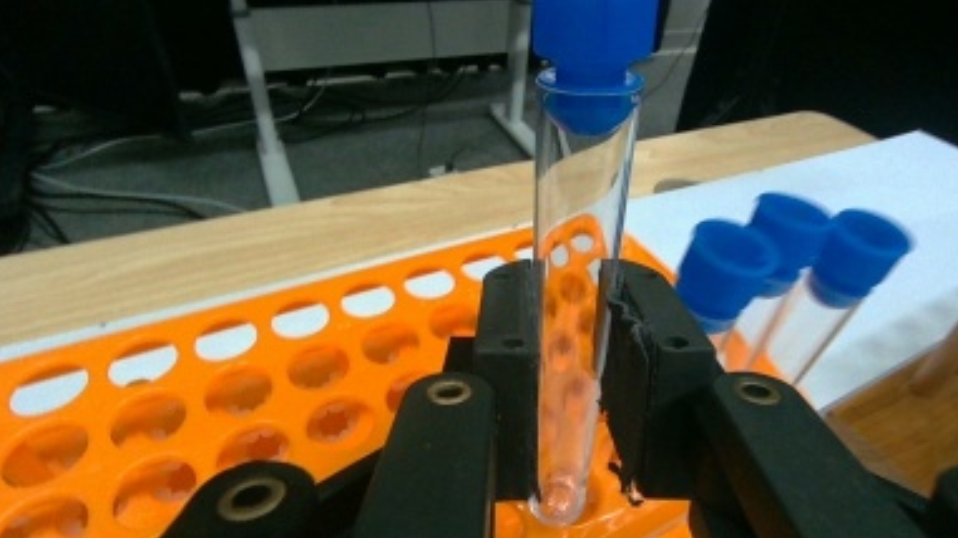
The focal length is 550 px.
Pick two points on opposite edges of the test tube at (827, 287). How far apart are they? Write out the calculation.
Real span ~ 4.4 cm
Edges: (771, 356), (883, 220)
Span in the image = sqrt((883 - 771)**2 + (356 - 220)**2) = 176 px
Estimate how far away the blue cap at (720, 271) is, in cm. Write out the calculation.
Real span ~ 1.5 cm
Edges: (689, 247), (750, 295)
Span in the image = sqrt((750 - 689)**2 + (295 - 247)**2) = 78 px
Depth = focal length * real span / span in the image = 550 * 1.5 / 78 = 10.6 cm
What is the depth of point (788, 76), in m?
1.25
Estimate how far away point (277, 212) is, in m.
0.34
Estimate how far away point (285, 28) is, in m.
1.39
